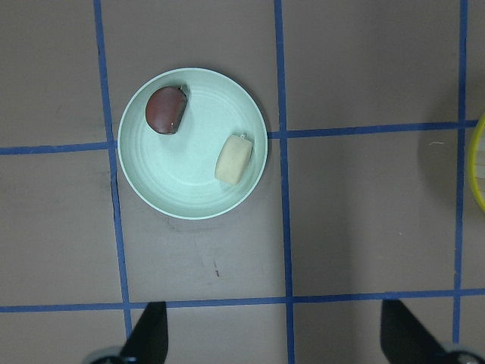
1. In the wrist view, how should the gripper be shifted to sit in line with the plate @ <169, 170>? Write numbers in words.
Twelve centimetres to the left, four centimetres up.
2. how much further forward from fingertips to the plate @ <169, 170>
Write numbers in words.
Thirty-four centimetres.
